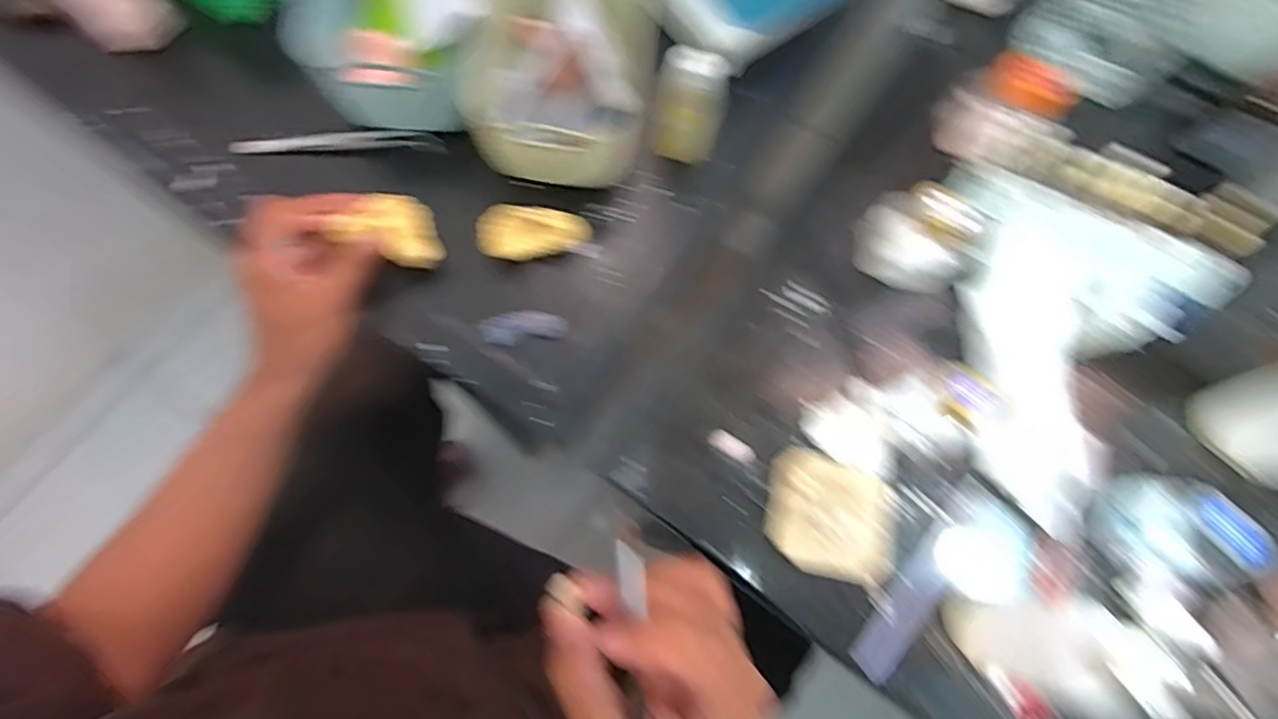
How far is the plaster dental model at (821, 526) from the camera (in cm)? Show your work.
Edge pixels: (820, 451), (820, 576)
True size across the view ≈ 7.9 cm
Size in pixels = 576 − 451 = 125 px
Focal length ≈ 600 px
Depth = focal length × true size / size in pixels = 600 × 7.9 / 125 = 37.9 cm
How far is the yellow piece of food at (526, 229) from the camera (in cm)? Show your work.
Edge pixels: (475, 229), (591, 238)
True size across the view ≈ 9.1 cm
Size in pixels = √((591 − 475)² + (238 − 229)²) = 116 px
Depth = focal length × true size / size in pixels = 600 × 9.1 / 116 = 47.1 cm
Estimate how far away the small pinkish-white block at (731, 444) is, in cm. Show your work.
Edge pixels: (709, 434), (754, 461)
True size across the view ≈ 3.4 cm
Size in pixels = √((754 − 709)² + (461 − 434)²) = 52 px
Depth = focal length × true size / size in pixels = 600 × 3.4 / 52 = 39.2 cm
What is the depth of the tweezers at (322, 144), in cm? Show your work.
Edge pixels: (228, 145), (441, 139)
True size across the view ≈ 17.7 cm
Size in pixels = √((441 − 228)² + (145 − 139)²) = 213 px
Depth = focal length × true size / size in pixels = 600 × 17.7 / 213 = 49.9 cm
